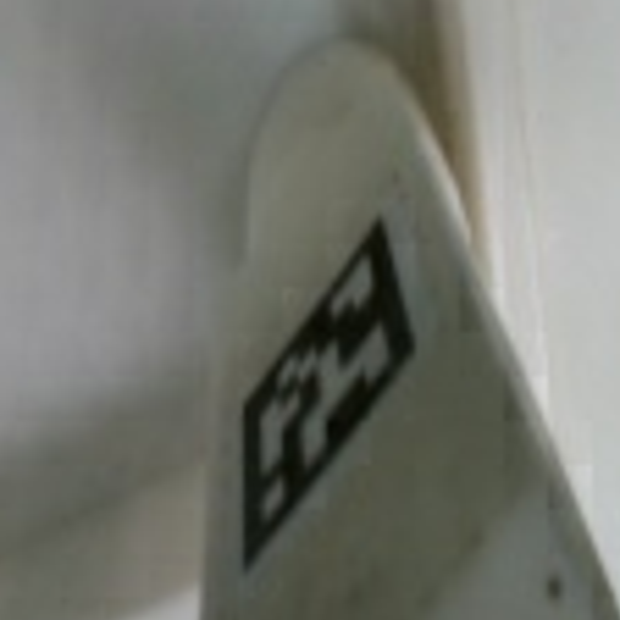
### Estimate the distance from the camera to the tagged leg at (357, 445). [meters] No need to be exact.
around 0.08 m

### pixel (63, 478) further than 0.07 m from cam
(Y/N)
Y

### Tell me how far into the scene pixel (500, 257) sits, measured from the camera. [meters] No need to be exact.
around 0.13 m

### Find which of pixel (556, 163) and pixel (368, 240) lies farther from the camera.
pixel (556, 163)

